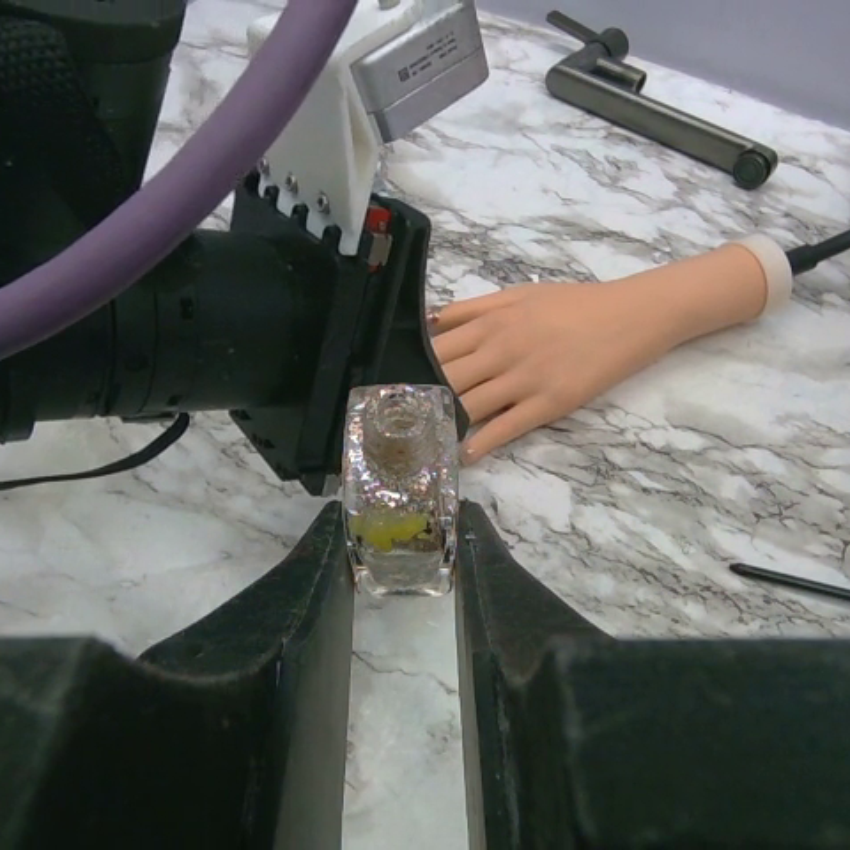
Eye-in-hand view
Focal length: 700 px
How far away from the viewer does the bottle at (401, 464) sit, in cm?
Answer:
about 12.0 cm
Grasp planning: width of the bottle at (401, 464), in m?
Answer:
about 0.020 m
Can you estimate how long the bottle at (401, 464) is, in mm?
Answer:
about 40 mm
